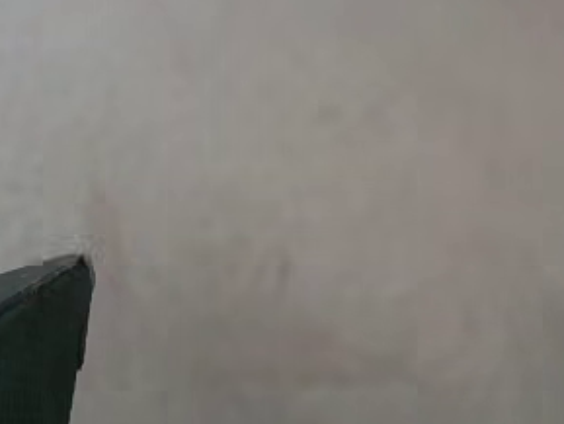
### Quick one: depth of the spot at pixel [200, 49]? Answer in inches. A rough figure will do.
6 inches.

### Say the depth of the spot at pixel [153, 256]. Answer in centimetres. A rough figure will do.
13 centimetres.

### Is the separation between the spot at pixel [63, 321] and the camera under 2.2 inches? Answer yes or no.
No.

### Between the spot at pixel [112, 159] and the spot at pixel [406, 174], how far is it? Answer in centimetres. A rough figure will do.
6 centimetres.

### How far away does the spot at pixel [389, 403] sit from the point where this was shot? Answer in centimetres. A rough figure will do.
12 centimetres.

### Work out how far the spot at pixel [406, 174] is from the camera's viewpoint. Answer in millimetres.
145 millimetres.

